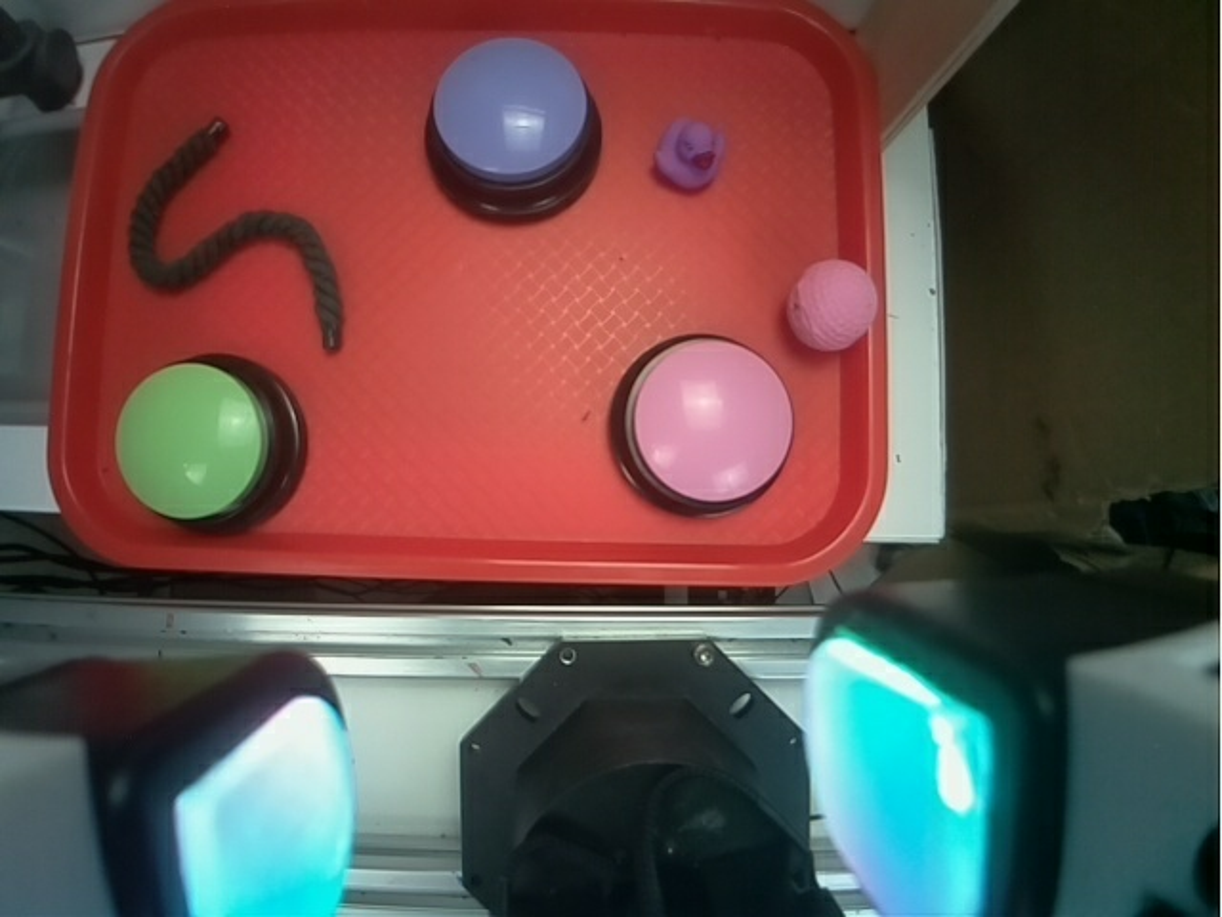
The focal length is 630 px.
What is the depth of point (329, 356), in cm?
29.5
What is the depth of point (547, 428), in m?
0.295
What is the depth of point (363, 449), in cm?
29.3
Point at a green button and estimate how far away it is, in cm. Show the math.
Pixel: (193, 434)
Edge pixels: (191, 363), (191, 518)
Apparent size = 518 - 363 = 155 px
Real size ≈ 6.6 cm
Depth = focal length × real size / apparent size = 630 × 6.6 / 155 = 26.8 cm
